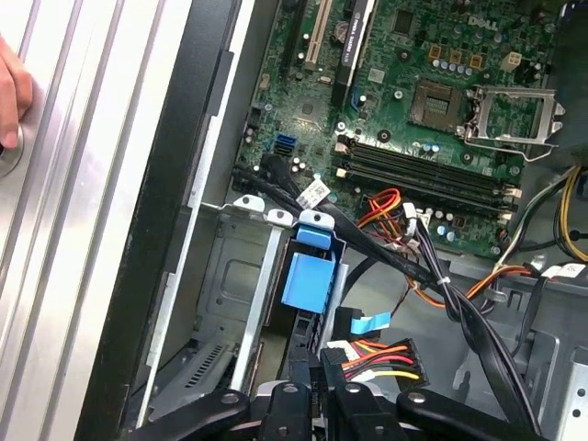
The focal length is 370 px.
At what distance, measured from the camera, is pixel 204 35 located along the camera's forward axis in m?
0.166

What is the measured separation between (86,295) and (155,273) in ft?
0.744

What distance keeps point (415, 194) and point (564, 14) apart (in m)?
0.217

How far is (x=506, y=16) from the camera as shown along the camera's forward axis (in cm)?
32.2

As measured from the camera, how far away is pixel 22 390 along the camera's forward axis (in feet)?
1.110

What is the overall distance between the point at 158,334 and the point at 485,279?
0.255 metres

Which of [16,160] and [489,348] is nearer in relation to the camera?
[489,348]

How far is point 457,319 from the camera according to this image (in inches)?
10.30

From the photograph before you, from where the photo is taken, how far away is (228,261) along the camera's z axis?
0.334 metres

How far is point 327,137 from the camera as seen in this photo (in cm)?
32.1

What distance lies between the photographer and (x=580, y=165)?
302 mm

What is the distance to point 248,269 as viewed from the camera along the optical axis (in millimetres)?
333

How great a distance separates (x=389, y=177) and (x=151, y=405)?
9.44 inches

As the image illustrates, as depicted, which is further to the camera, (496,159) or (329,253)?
(496,159)

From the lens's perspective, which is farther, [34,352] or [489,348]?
[34,352]

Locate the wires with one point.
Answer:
(386, 353)

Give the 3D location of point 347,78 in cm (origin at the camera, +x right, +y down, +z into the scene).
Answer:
(3.9, -10.2, 25.5)

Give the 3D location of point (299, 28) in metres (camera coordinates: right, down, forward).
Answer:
(0.007, -0.171, 0.315)
